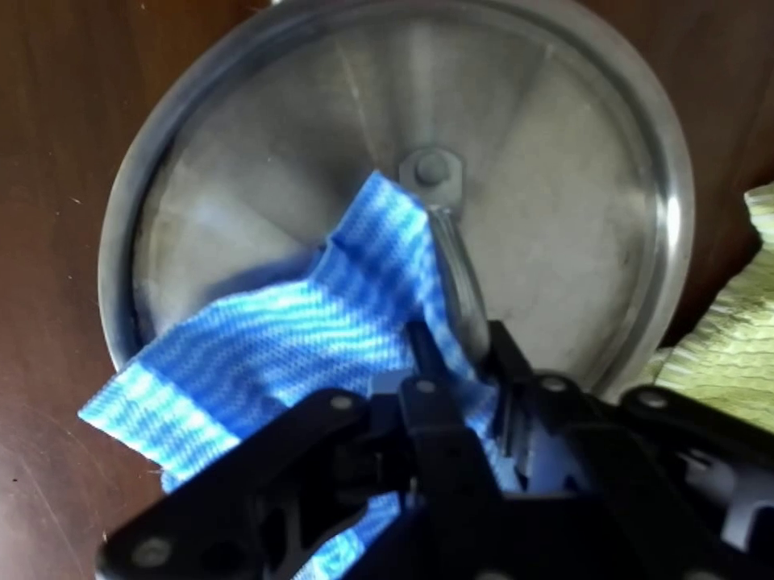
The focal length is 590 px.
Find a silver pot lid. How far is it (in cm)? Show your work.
Location: (343, 83)
Edge pixels: (119, 172), (692, 200)
Apparent size = sqrt((692 - 119)**2 + (200 - 172)**2) = 574 px
Actual size ~ 19.9 cm
Depth = focal length * actual size / apparent size = 590 * 19.9 / 574 = 20.5 cm
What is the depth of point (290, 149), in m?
0.205
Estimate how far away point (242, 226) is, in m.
0.213
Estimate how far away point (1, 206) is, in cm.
24.2
